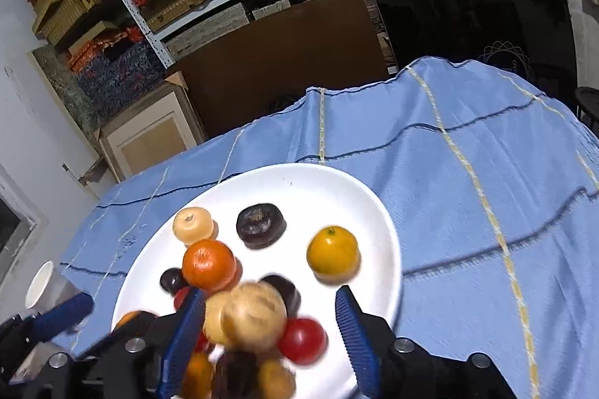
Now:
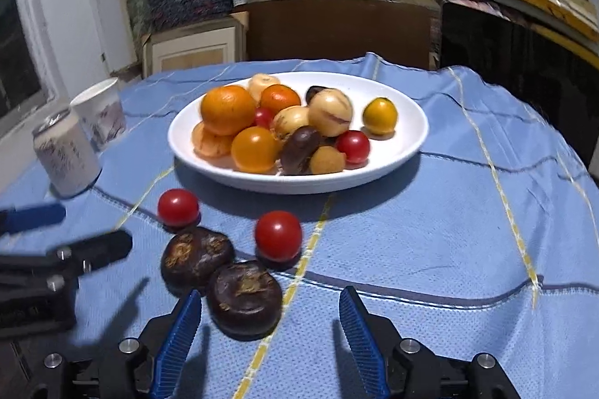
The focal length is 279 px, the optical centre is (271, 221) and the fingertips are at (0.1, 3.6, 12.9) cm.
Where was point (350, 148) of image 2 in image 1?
[297, 349]
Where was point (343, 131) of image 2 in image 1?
[281, 329]
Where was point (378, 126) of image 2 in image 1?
[333, 272]
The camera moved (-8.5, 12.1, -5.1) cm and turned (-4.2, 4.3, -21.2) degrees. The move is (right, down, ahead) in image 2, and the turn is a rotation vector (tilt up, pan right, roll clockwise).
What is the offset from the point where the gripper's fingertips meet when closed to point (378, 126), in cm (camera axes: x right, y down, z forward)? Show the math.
Same point in image 1: (333, 272)
Lens distortion: too large to triangulate
Depth ≈ 23.7 cm
Right of the camera ≈ 10.0 cm
Down from the camera ≈ -8.9 cm
From the fingertips = (right, down, depth) - fingertips = (10.0, -8.9, 23.7) - (0.1, 3.6, 12.9) = (9.9, -12.5, 10.8) cm
Between the fingers? no
